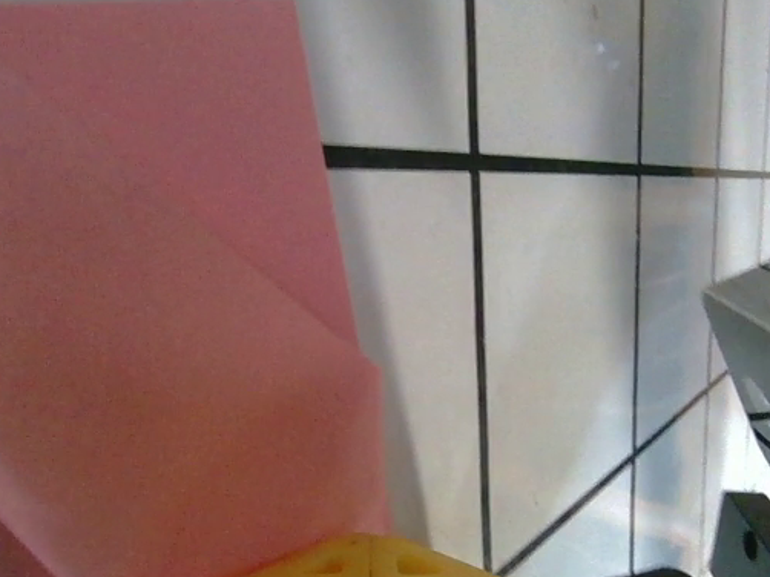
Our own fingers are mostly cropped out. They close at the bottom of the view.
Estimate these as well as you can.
**Say whether the arm needs to shift left or right to align with the paper located at column 98, row 359.
Options: left | right**
left

**Up or down from the gripper's aim in the wrist cam: how far to the paper located at column 98, row 359?
Options: down by 4.0 cm | up by 4.0 cm**
up by 4.0 cm

